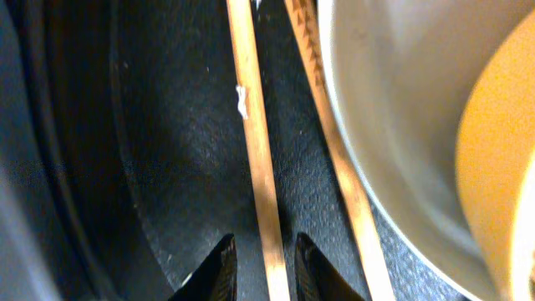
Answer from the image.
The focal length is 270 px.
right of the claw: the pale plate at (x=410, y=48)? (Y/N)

Y.

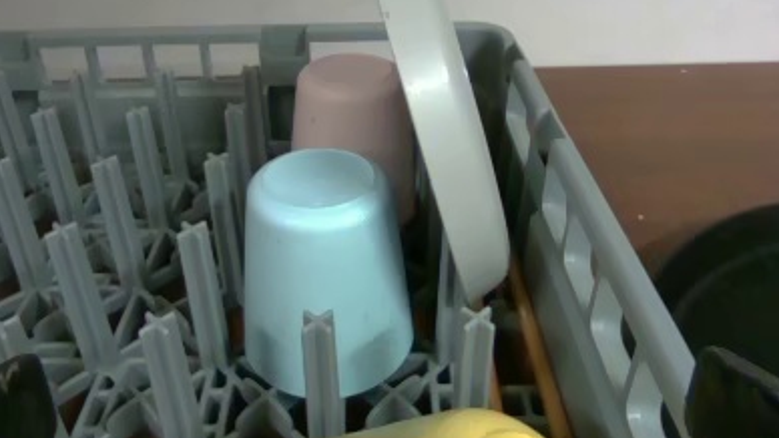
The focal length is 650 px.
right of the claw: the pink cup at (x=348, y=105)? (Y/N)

N.

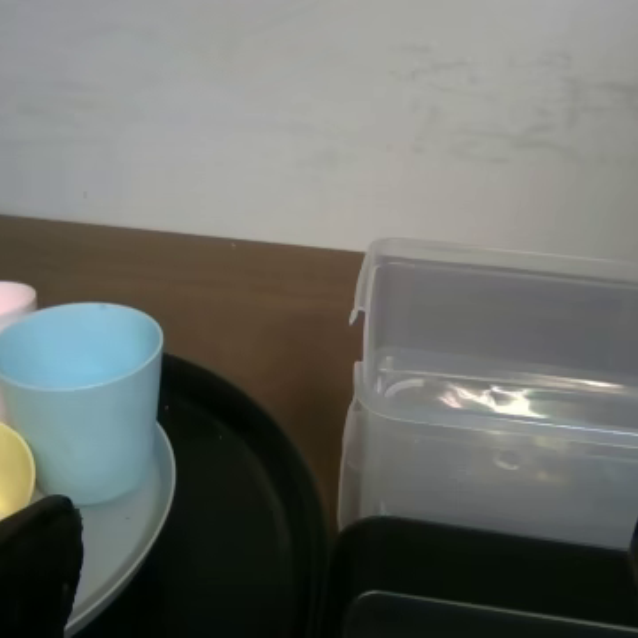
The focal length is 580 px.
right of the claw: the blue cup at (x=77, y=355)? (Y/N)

N.

